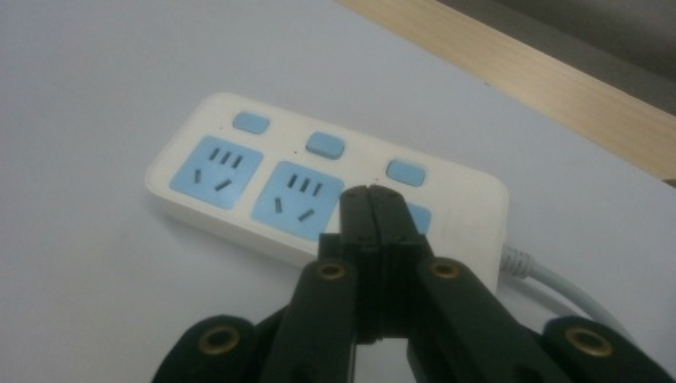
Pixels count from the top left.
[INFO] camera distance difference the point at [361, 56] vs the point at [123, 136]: 0.047 m
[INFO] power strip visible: Yes
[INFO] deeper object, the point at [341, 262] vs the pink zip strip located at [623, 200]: Not in the image
